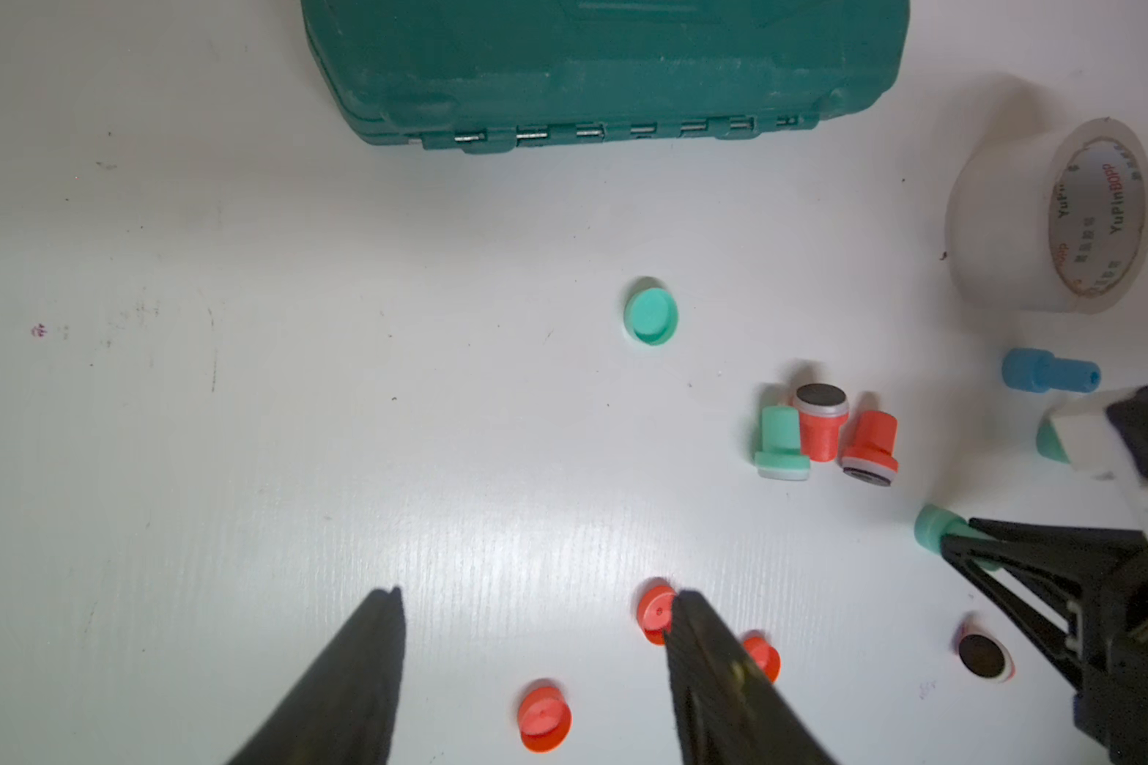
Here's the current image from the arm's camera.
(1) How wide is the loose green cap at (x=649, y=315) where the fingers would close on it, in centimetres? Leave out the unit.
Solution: 2.9
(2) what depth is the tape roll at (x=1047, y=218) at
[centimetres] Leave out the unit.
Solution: 25.5
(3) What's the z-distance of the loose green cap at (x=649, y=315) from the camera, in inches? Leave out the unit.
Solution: 9.6
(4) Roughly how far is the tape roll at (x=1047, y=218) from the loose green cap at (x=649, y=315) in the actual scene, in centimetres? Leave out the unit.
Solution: 21.6
